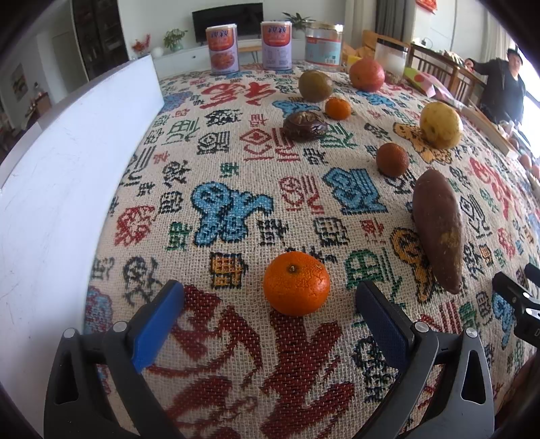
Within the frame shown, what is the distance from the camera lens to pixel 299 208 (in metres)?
0.14

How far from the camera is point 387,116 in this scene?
236 millimetres

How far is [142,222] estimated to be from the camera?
0.14 m

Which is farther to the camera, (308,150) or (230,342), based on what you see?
(308,150)

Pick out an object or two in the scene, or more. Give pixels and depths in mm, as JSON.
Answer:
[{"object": "long reddish-brown sweet potato", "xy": [438, 230], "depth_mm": 98}, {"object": "big red-orange round fruit", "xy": [367, 74], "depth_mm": 257}, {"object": "dark reddish-orange round fruit", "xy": [392, 159], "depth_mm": 146}, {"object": "dark brown wrinkled fruit", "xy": [304, 126], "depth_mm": 175}, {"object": "tabletop", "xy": [236, 162], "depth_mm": 173}, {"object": "small round orange mandarin", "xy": [296, 283], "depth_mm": 89}]

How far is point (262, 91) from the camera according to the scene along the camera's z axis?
277mm

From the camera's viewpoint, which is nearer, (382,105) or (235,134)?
(235,134)

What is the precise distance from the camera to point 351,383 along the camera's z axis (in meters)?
0.08

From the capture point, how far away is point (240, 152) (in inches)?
7.17

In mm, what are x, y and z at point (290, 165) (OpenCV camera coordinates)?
(20, -48, 169)

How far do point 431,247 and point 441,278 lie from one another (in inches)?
0.87

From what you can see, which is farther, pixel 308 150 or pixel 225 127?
pixel 225 127

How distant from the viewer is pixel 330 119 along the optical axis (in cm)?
22.0

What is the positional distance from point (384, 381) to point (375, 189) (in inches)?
5.49

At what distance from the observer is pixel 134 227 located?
139 mm

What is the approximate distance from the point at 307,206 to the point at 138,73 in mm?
267

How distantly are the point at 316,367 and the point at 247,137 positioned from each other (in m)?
0.20

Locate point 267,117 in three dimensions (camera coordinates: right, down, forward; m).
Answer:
(0.000, -0.124, 0.223)
